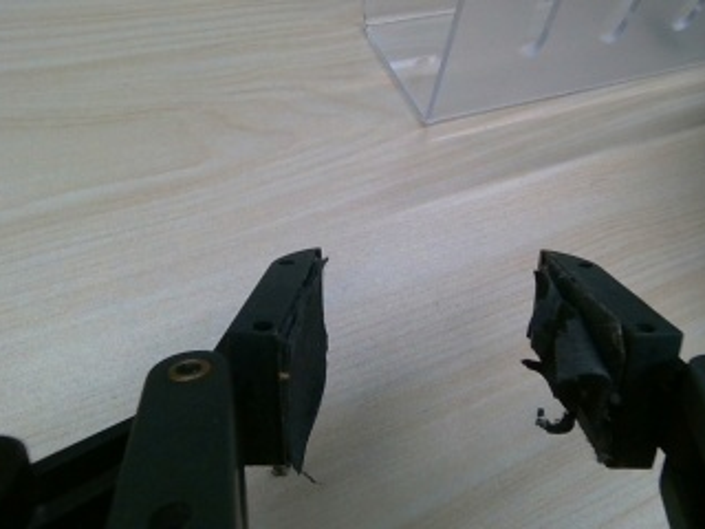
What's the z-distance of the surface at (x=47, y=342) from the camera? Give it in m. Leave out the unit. 0.135
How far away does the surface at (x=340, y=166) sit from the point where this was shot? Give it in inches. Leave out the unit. 6.9
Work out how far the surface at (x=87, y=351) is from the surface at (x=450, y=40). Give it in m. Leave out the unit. 0.142
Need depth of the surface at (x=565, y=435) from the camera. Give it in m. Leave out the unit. 0.132
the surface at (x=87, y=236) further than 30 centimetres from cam nope
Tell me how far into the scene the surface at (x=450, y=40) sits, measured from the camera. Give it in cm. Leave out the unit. 15.2
